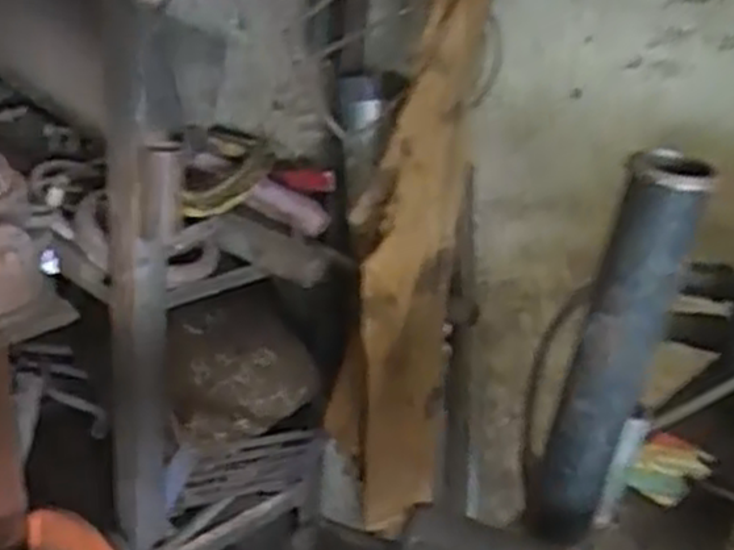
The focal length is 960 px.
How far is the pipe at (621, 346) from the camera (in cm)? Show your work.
Endpoints: (679, 152), (558, 543)
Actual size: about 27.1 cm
Size in pixels = sqrt((679 - 558)^2 + (543 - 152)^2) = 409 px
Depth = focal length * actual size / size in pixels = 960 * 27.1 / 409 = 63.6 cm
